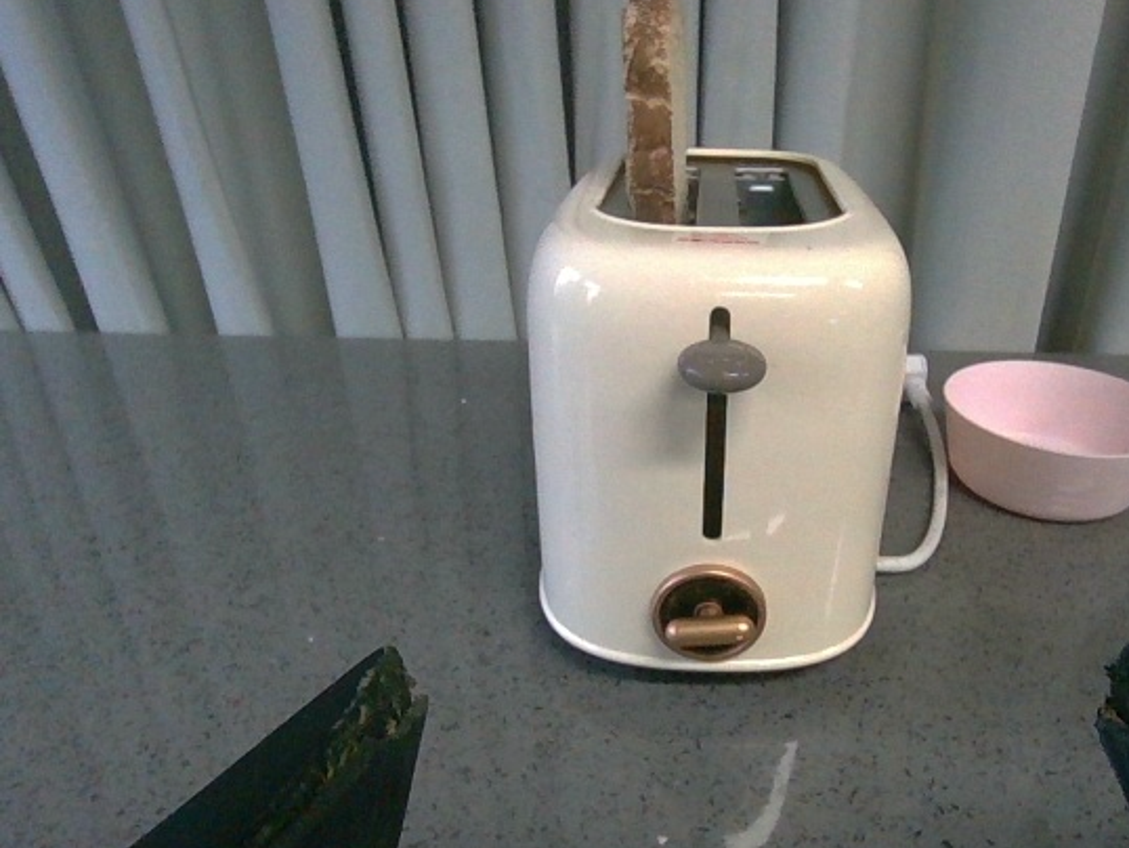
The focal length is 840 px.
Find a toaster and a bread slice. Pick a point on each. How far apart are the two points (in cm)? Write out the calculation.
Toaster: pixel (716, 355), depth ~ 22.7 cm
Bread slice: pixel (655, 45), depth ~ 28.4 cm
Offset in the image plane ~ 11.6 cm
Depth offset = 28.4 - 22.7 = 5.7 cm
Straight-line distance = sqrt(offset in the image plane**2 + depth offset**2) = sqrt(11.6**2 + 5.7**2) = 12.9 cm
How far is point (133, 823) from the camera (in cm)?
25.9
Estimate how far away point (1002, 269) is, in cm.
59.5
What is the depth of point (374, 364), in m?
0.596
